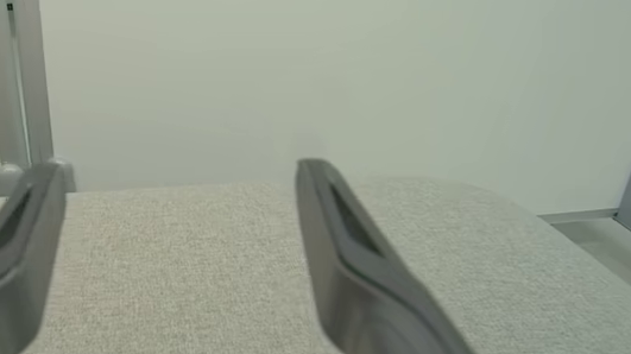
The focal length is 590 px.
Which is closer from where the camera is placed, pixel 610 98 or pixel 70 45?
pixel 70 45

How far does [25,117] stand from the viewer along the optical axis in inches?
25.24

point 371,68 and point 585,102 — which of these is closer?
point 371,68

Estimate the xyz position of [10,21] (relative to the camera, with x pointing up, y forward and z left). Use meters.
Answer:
(0.175, 0.594, 0.339)

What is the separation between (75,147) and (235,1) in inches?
10.40

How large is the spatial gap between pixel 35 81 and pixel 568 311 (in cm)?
55.4

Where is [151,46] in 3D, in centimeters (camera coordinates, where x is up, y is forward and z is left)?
(15.3, 66.0, 18.8)

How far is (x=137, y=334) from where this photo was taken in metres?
0.304

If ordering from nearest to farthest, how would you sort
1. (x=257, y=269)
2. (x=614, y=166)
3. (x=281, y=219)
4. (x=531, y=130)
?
(x=257, y=269), (x=281, y=219), (x=531, y=130), (x=614, y=166)

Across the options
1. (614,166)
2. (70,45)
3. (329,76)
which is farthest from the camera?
(614,166)

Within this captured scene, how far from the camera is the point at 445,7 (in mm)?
766

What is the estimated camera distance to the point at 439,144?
847 millimetres

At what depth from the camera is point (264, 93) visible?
73.1cm

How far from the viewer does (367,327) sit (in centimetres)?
8.5

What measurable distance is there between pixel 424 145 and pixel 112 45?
1.424 ft

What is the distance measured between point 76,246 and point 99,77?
0.348 meters

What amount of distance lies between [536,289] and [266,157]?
41.5cm

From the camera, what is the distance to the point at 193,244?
1.275ft

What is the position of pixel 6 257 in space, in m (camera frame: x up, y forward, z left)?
(-0.012, 0.079, 0.045)

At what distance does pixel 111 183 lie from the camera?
71.2cm

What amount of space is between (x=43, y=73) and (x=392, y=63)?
43.2cm

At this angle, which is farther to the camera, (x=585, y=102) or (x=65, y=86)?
(x=585, y=102)

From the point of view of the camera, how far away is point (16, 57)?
611 mm
